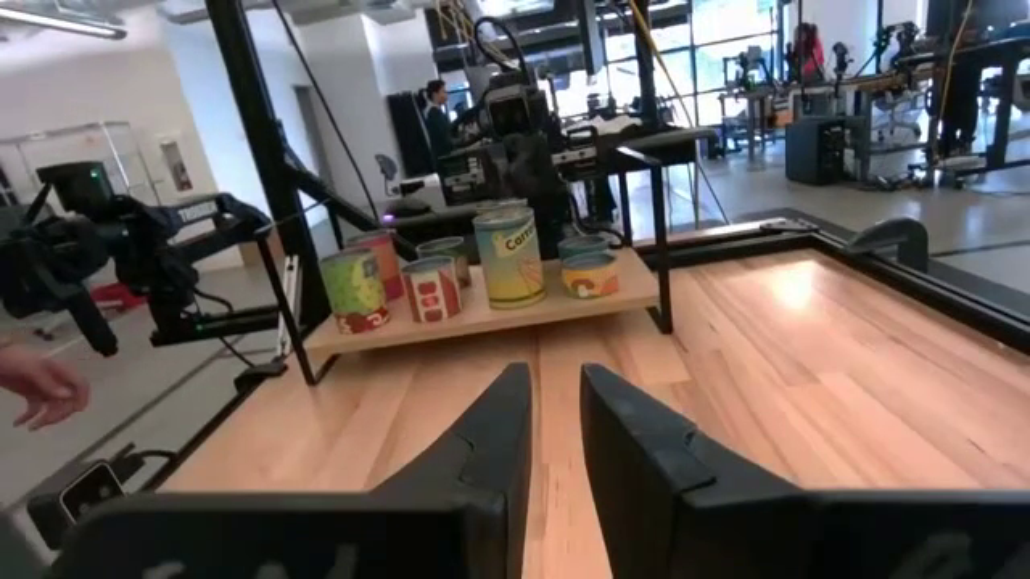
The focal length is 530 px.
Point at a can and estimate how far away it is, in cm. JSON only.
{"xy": [506, 227], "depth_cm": 54.6}
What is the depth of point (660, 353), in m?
0.521
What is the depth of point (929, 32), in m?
3.794
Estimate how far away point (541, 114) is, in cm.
58.5
